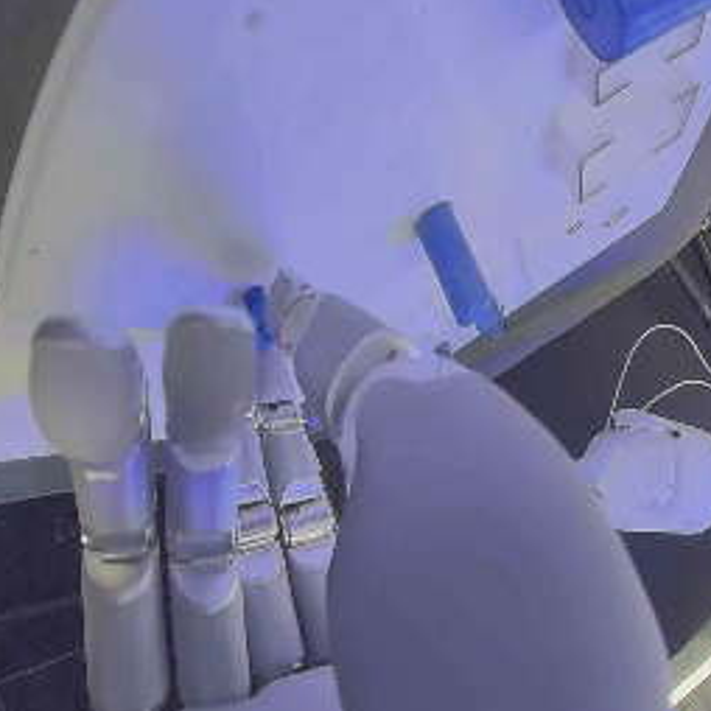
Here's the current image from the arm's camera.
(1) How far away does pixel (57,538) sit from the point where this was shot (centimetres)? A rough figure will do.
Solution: 55 cm from the camera.
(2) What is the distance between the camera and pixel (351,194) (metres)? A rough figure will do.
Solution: It's 0.14 m away.
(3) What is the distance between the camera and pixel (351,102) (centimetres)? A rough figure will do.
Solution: Approximately 11 cm.
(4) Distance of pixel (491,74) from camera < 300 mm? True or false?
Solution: true
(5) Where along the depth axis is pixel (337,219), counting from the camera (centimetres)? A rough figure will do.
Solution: About 15 cm from the camera.
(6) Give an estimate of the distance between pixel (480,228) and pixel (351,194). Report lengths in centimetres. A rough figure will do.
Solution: Looks like 9 cm.
